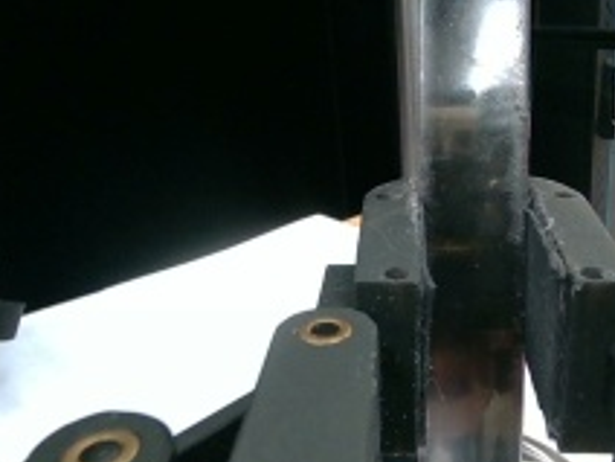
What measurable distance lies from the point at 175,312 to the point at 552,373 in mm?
461

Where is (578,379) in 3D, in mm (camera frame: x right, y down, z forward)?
(33, 18, 74)

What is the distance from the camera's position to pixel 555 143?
153.1cm

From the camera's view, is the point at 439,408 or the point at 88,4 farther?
the point at 88,4

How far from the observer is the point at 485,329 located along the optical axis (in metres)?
0.088

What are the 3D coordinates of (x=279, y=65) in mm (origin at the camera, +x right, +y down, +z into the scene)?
(-49, -323, 1243)

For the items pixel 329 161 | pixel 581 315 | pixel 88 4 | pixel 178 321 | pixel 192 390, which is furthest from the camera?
pixel 329 161

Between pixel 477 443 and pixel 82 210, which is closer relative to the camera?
pixel 477 443

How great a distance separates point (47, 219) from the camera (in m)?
1.062

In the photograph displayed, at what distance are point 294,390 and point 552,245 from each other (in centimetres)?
3.9

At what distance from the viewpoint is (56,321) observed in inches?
20.80

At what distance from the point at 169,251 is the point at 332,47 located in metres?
0.527

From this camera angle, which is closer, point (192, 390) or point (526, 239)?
point (526, 239)

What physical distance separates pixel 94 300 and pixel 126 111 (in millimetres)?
607

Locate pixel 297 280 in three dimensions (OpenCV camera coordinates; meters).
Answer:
(-0.006, 0.041, 0.541)

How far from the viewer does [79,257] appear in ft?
3.618

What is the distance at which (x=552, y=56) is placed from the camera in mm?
1455

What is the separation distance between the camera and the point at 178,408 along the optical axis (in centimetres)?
40.1

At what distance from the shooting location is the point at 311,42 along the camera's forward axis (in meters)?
1.281

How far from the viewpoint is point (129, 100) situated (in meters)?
1.094

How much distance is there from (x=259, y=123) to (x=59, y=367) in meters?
0.837

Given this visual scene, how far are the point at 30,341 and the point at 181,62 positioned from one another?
730mm

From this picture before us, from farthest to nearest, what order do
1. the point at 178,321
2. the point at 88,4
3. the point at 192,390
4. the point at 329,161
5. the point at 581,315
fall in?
1. the point at 329,161
2. the point at 88,4
3. the point at 178,321
4. the point at 192,390
5. the point at 581,315
